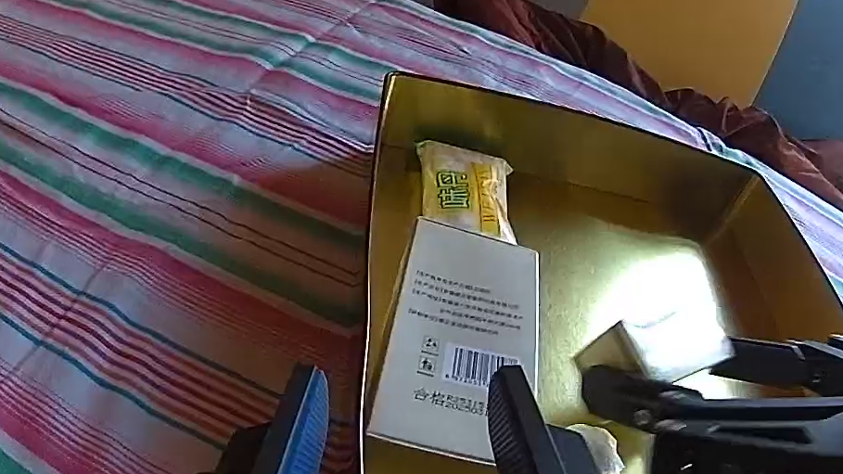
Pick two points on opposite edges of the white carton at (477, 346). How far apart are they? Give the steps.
True size ≈ 4.9 cm
Edge pixels: (390, 326), (538, 361)
Size in pixels = √((538 - 390)² + (361 - 326)²) = 152 px
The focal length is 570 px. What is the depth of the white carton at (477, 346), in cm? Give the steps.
Depth = focal length × true size / size in pixels = 570 × 4.9 / 152 = 18.4 cm
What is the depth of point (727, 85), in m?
0.928
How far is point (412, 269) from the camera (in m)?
0.197
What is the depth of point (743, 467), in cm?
11.5
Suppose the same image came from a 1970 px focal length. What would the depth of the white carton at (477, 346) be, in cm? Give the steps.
Depth = focal length × true size / size in pixels = 1970 × 4.9 / 152 = 63.5 cm
